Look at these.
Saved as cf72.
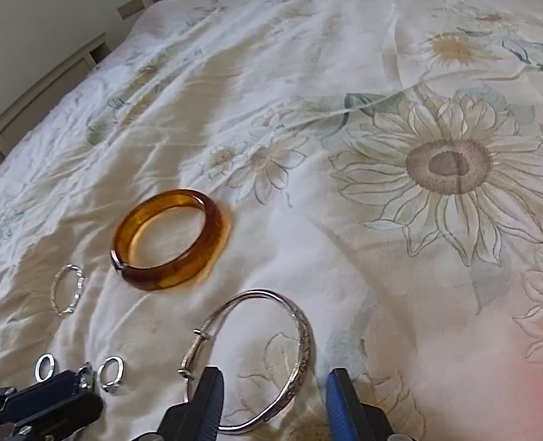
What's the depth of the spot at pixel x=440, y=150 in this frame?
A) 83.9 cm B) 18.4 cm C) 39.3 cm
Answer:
B) 18.4 cm
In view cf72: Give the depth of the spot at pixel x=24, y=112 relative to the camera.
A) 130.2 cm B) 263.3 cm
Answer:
A) 130.2 cm
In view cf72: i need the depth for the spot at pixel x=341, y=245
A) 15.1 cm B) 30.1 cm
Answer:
A) 15.1 cm
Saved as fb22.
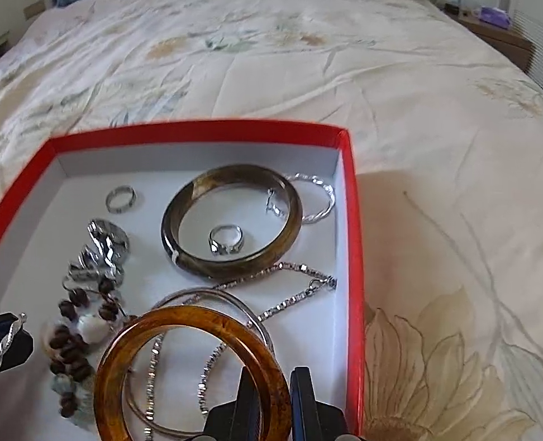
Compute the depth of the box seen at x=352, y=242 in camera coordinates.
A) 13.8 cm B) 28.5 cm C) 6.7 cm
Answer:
A) 13.8 cm
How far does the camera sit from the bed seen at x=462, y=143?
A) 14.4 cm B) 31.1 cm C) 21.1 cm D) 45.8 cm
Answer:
C) 21.1 cm
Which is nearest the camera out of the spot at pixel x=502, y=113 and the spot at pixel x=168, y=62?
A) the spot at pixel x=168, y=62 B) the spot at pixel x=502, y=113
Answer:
B) the spot at pixel x=502, y=113
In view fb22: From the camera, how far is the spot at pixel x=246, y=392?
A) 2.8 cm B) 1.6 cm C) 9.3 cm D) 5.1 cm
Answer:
C) 9.3 cm
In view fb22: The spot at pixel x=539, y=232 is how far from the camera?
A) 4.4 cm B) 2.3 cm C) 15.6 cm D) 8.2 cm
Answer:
C) 15.6 cm
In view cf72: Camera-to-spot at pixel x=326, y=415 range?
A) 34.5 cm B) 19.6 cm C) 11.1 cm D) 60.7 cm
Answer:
C) 11.1 cm
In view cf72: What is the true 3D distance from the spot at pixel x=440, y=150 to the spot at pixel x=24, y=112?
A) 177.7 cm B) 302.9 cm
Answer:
A) 177.7 cm
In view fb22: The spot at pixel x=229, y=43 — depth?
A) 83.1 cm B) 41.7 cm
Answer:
B) 41.7 cm
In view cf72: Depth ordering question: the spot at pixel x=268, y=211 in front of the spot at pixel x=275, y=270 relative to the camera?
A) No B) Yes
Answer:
A) No
